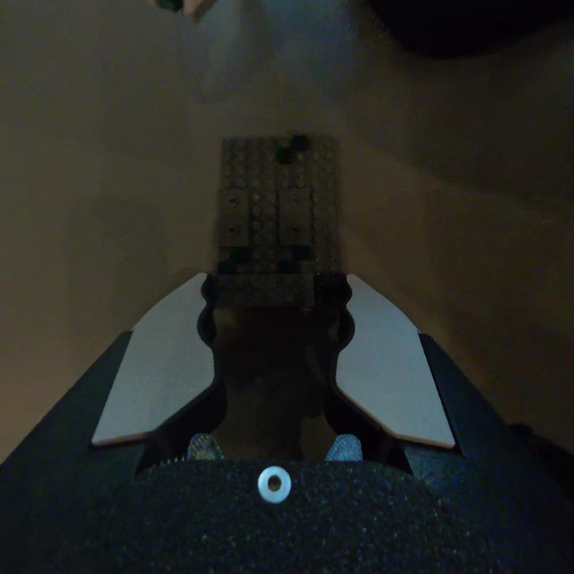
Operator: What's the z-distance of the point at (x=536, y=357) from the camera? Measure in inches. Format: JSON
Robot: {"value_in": 5.6}
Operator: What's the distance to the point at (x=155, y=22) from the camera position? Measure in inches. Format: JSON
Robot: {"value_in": 7.0}
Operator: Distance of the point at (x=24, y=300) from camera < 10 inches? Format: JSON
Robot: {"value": true}
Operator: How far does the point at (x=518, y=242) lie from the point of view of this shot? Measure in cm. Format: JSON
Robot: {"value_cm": 15.4}
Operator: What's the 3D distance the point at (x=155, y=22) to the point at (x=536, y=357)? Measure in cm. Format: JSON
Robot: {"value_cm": 29.5}
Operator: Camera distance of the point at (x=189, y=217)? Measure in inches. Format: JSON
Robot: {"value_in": 6.1}
